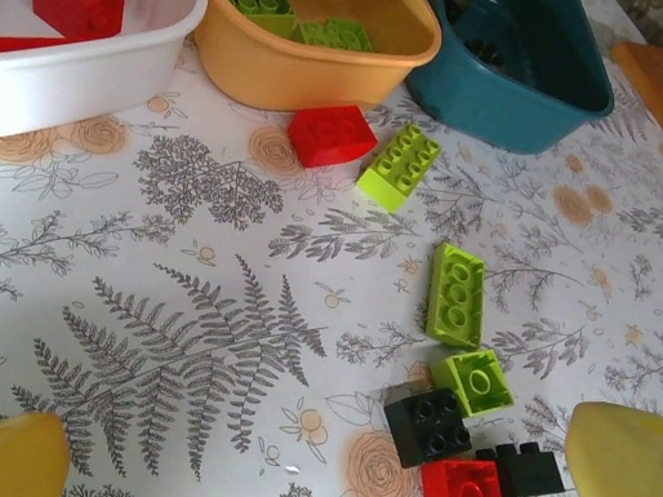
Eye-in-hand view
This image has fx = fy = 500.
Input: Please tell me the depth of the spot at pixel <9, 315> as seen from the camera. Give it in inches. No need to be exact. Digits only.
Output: 8
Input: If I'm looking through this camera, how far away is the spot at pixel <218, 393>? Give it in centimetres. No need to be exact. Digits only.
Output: 23
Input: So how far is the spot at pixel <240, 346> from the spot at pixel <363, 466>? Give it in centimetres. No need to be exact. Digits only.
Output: 8
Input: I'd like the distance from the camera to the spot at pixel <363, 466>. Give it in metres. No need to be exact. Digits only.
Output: 0.24
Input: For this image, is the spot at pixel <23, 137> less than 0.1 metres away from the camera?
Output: No
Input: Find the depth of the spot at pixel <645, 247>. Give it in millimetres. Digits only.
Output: 445
